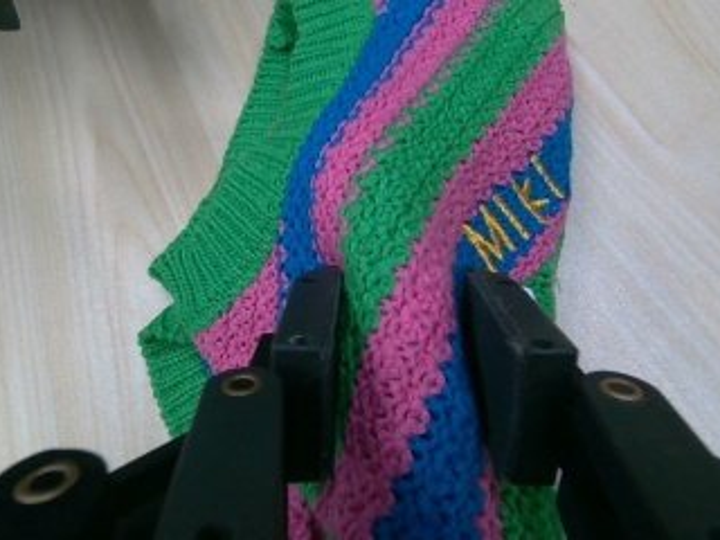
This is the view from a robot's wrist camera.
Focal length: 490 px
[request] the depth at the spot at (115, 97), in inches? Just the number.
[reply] 7.4
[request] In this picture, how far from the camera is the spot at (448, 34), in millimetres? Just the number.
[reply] 127
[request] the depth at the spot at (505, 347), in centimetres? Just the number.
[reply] 7.3
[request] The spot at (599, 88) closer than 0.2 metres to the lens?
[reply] Yes.
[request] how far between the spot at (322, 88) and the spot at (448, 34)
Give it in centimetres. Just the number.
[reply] 3.8
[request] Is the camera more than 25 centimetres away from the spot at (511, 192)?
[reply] No.
